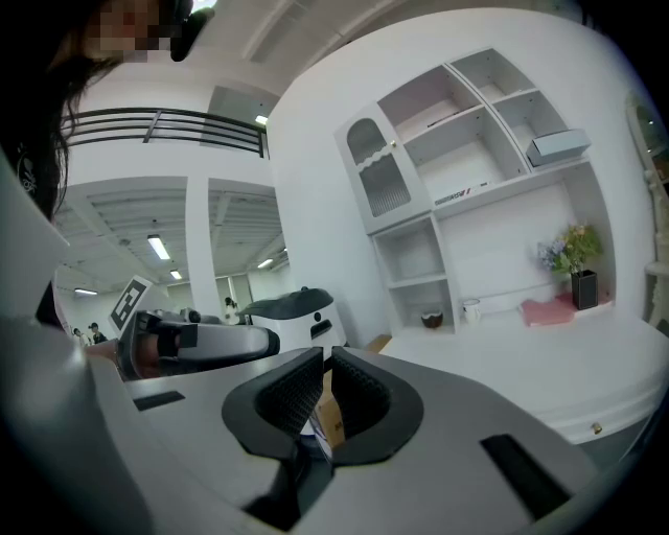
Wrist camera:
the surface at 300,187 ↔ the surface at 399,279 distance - 128 cm
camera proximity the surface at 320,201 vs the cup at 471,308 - the cup at 471,308
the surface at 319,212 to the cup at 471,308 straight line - 126 cm
